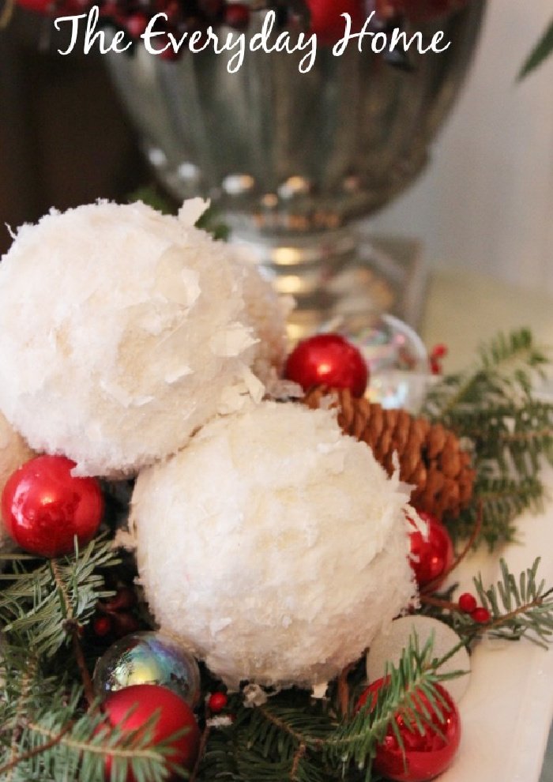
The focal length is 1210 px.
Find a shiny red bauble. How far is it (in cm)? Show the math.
Location: (328, 364)
Opposite edges: (287, 357), (367, 371)
Apparent size = sqrt((367 - 287)**2 + (371 - 357)**2) = 81 px
True size ~ 3.8 cm
Distance = focal length * true size / apparent size = 1210 * 3.8 / 81 = 56.8 cm
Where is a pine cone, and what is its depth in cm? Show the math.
Location: (411, 448)
Opposite edges: (319, 386), (471, 495)
Apparent size = sqrt((471 - 319)**2 + (495 - 386)**2) = 187 px
True size ~ 8.1 cm
Distance = focal length * true size / apparent size = 1210 * 8.1 / 187 = 52.4 cm
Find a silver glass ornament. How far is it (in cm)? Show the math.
Location: (148, 666)
Opposite edges: (97, 662), (199, 671)
Apparent size = sqrt((199 - 97)**2 + (671 - 662)**2) = 102 px
True size ~ 3.7 cm
Distance = focal length * true size / apparent size = 1210 * 3.7 / 102 = 43.9 cm
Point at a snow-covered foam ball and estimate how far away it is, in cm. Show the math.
Location: (273, 544)
Opposite edges: (181, 452), (368, 644)
Apparent size = sqrt((368 - 181)**2 + (644 - 452)**2) = 268 px
True size ~ 9.9 cm
Distance = focal length * true size / apparent size = 1210 * 9.9 / 268 = 44.7 cm
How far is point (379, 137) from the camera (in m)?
0.724
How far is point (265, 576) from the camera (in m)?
0.433
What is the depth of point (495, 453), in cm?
58.1
